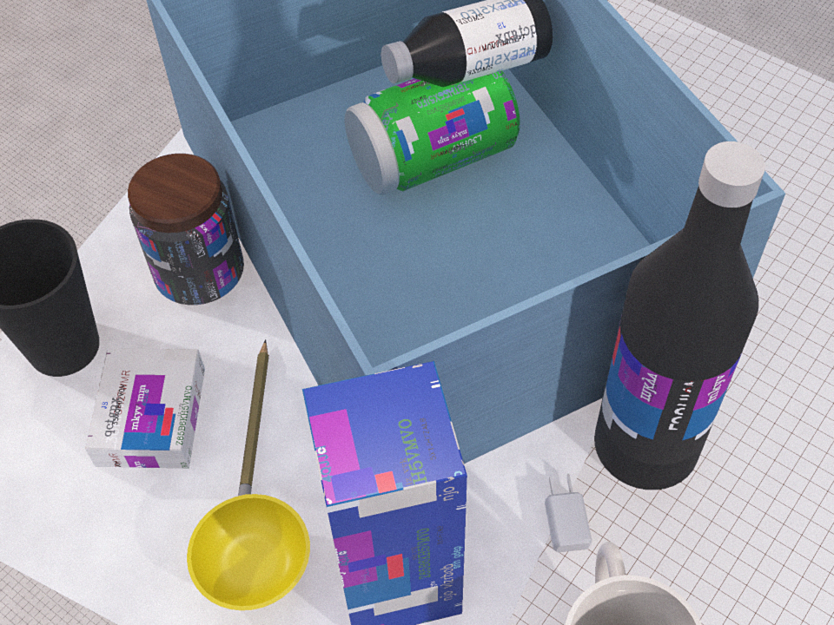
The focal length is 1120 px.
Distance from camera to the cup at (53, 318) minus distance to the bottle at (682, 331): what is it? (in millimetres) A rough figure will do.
around 151 millimeters
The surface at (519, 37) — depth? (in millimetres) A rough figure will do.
around 874 millimeters
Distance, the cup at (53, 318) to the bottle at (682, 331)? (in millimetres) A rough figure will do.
around 433 millimeters
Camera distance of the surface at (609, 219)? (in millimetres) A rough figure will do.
around 929 millimeters
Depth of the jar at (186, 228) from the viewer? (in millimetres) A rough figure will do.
around 813 millimeters
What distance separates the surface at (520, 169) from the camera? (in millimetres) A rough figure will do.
around 961 millimeters
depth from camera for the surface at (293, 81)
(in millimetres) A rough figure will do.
around 999 millimeters
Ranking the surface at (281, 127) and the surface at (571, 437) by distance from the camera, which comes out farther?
the surface at (281, 127)
